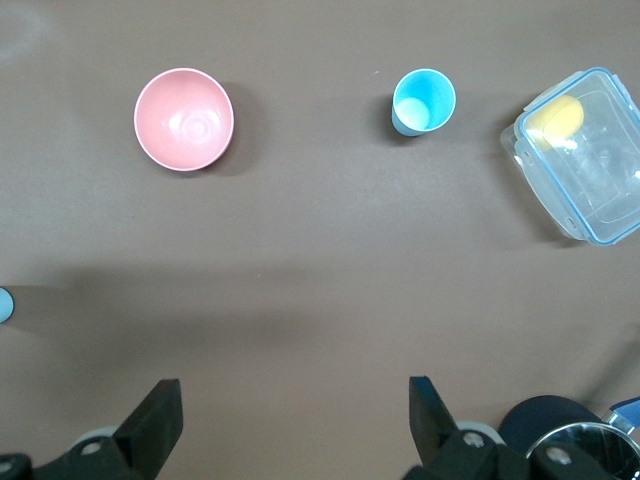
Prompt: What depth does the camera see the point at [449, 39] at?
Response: 21.5 inches

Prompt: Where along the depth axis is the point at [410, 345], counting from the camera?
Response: 22.8 inches

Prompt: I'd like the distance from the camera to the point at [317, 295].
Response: 22.7 inches

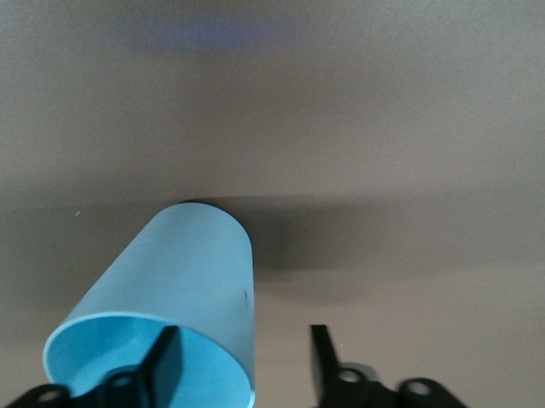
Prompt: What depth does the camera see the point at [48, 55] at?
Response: 6.0 inches

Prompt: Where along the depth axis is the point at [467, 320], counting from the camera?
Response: 8.6 inches

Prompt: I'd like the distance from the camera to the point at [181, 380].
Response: 6.3 inches

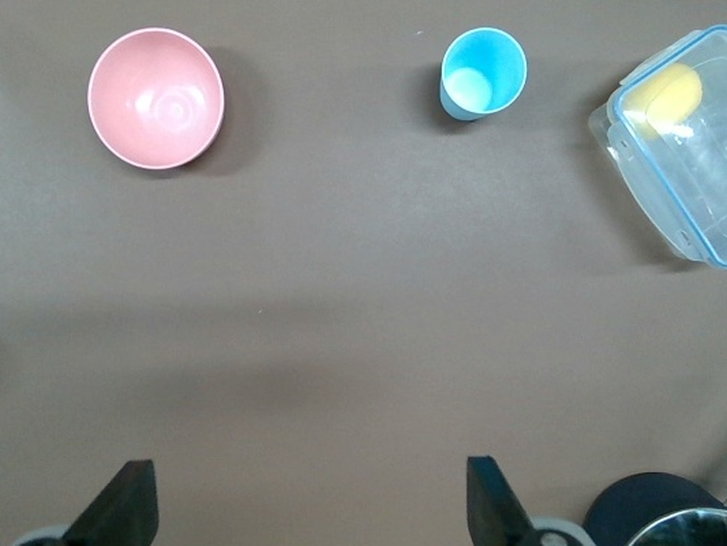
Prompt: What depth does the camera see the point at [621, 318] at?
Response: 22.8 inches

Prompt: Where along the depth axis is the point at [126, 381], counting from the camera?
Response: 22.9 inches

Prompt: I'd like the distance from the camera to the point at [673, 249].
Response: 22.6 inches

